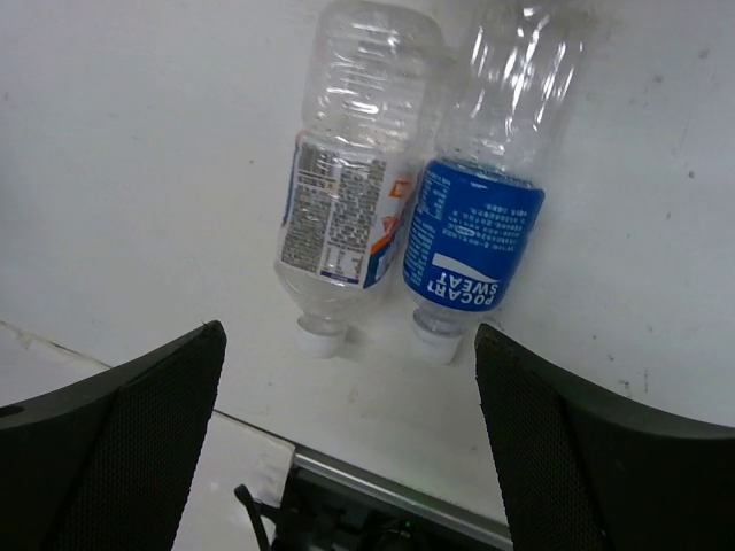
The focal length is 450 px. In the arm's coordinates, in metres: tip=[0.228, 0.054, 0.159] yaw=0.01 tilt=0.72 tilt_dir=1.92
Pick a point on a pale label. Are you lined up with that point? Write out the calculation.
Pale label: pixel (345, 207)
Where the gripper would land if lowered vertically: (410, 273)
Offset right in the picture ≈ -0.033 m
Offset up in the picture ≈ 0.036 m
Picture right, in the arm's axes = (cos(yaw), sin(yaw)) = (cos(0.01), sin(0.01)) = (1.000, 0.010)
Picture up, in the arm's axes = (-sin(yaw), cos(yaw)) = (-0.010, 1.000)
Move = offset right * picture right + offset up * picture up = -0.033 * (1.000, 0.010) + 0.036 * (-0.010, 1.000) = (-0.033, 0.036) m
Goal = tip + move = (0.228, 0.054) + (-0.033, 0.036) = (0.195, 0.090) m
Distance to move = sqrt((-0.033)^2 + 0.036^2) = 0.049 m
Lined up (within 0.02 m)? 0.049 >= 0.02, so no
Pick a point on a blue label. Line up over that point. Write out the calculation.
Blue label: pixel (477, 247)
Where the gripper would land if lowered vertically: (410, 273)
Offset right in the picture ≈ 0.035 m
Offset up in the picture ≈ 0.018 m
Picture right, in the arm's axes = (cos(yaw), sin(yaw)) = (cos(0.01), sin(0.01)) = (1.000, 0.010)
Picture up, in the arm's axes = (-sin(yaw), cos(yaw)) = (-0.010, 1.000)
Move = offset right * picture right + offset up * picture up = 0.035 * (1.000, 0.010) + 0.018 * (-0.010, 1.000) = (0.035, 0.018) m
Goal = tip + move = (0.228, 0.054) + (0.035, 0.018) = (0.263, 0.072) m
Distance to move = sqrt(0.035^2 + 0.018^2) = 0.039 m
Lined up before moving (within 0.02 m)? 0.039 >= 0.02, so no
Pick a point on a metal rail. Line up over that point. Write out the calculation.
Metal rail: pixel (402, 499)
Where the gripper would land if lowered vertically: (410, 273)
Offset right in the picture ≈ -0.012 m
Offset up in the picture ≈ -0.184 m
Picture right, in the arm's axes = (cos(yaw), sin(yaw)) = (cos(0.01), sin(0.01)) = (1.000, 0.010)
Picture up, in the arm's axes = (-sin(yaw), cos(yaw)) = (-0.010, 1.000)
Move = offset right * picture right + offset up * picture up = -0.012 * (1.000, 0.010) + (-0.184) * (-0.010, 1.000) = (-0.010, -0.184) m
Goal = tip + move = (0.228, 0.054) + (-0.010, -0.184) = (0.218, -0.130) m
Distance to move = sqrt((-0.010)^2 + (-0.184)^2) = 0.184 m
Lined up before moving (within 0.02 m)? 0.184 >= 0.02, so no
